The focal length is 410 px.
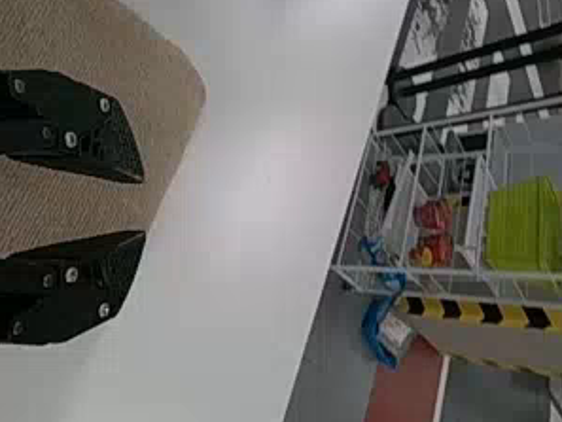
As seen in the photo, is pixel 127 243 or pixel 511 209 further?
pixel 511 209

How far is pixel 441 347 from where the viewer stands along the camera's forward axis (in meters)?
2.559

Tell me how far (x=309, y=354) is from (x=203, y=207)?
5.060 ft

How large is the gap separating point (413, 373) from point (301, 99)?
2391 millimetres

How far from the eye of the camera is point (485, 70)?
2.153 metres

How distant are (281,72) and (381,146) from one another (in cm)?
177.9

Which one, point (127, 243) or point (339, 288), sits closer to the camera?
point (127, 243)

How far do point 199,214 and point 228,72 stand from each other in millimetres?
134

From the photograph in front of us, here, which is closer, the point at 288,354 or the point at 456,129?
the point at 288,354

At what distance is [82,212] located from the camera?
0.240 metres

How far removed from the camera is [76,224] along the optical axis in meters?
0.239

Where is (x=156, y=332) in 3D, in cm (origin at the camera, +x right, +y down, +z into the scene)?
(-9.3, 9.0, 30.7)

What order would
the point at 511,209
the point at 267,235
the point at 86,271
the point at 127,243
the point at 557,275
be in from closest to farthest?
the point at 86,271 → the point at 127,243 → the point at 267,235 → the point at 557,275 → the point at 511,209

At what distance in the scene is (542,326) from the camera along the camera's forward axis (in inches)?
70.66

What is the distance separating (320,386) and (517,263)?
0.959 m

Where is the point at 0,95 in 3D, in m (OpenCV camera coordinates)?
(-0.089, -0.037, 0.129)

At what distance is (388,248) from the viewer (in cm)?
192.2

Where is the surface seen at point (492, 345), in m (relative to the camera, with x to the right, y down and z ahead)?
(1.162, 0.737, 2.241)

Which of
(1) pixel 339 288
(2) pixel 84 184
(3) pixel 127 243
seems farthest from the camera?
(1) pixel 339 288

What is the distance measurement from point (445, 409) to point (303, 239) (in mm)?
2899

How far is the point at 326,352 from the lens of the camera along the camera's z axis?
183.0cm

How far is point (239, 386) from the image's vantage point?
36.5 centimetres

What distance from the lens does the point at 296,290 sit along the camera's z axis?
1.408 feet
